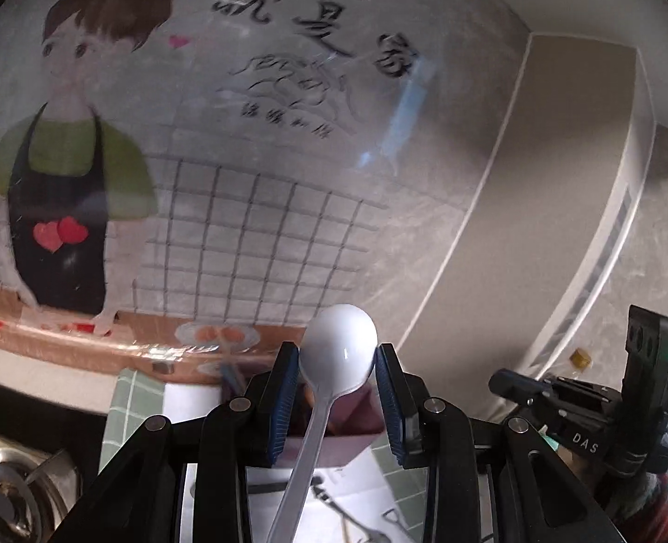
<question>Checking: how far is point (126, 174) from my camera right now?</question>
<answer>approx. 8.5 in</answer>
<question>How far would I have to move to get from point (266, 231) to point (263, 44) in a straight line?</question>
<answer>approx. 7.9 in</answer>
<question>Is point (279, 40) set back farther from the camera than point (425, 400)? True or false?</question>
<answer>true</answer>
<question>Camera distance of point (204, 101)?</question>
<answer>approx. 8.3 in</answer>
<question>What's the spatial distance between point (279, 40) and point (204, 101)?</question>
<answer>approx. 3.6 in</answer>
<question>Which has the larger distance to the camera, point (266, 231) or point (263, 44)?</question>
<answer>point (266, 231)</answer>
<question>What's the camera's distance to point (383, 49)?</question>
<answer>approx. 9.2 in</answer>
